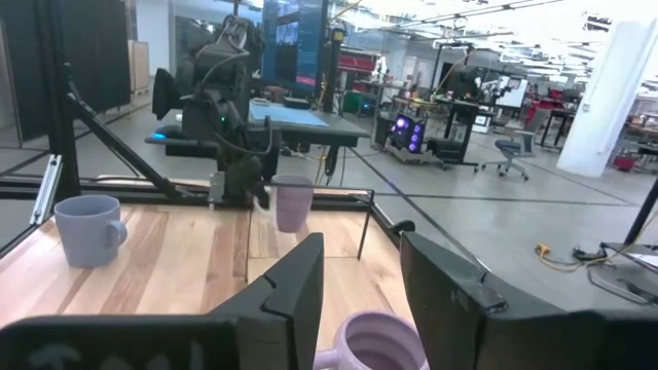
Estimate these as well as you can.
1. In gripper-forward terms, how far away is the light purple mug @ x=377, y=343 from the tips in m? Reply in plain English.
Roughly 0.152 metres.
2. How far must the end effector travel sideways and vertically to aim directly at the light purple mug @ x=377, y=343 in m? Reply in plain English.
Roughly 0.035 metres right and 0.199 metres down.
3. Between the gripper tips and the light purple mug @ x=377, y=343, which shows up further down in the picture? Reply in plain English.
The light purple mug @ x=377, y=343 is further down in the picture.
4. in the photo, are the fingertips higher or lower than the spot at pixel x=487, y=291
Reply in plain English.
The fingertips are higher in the photo.
